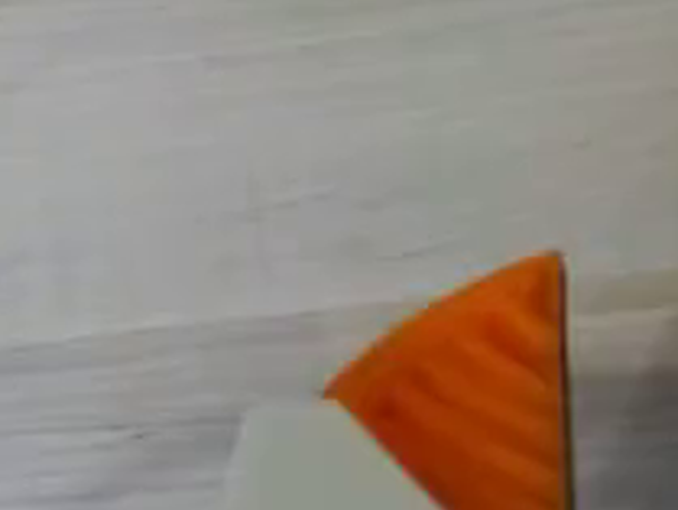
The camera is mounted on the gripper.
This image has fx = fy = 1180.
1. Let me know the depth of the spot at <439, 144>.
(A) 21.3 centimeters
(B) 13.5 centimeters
A
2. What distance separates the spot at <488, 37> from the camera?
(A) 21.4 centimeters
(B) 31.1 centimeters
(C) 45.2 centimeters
A
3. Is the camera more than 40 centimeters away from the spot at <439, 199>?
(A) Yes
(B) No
B
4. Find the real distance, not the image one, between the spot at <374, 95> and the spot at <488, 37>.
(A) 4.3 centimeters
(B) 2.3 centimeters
B
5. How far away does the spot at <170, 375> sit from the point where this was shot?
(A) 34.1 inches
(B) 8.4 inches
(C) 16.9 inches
B
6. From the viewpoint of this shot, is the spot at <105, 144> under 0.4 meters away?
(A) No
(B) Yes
B
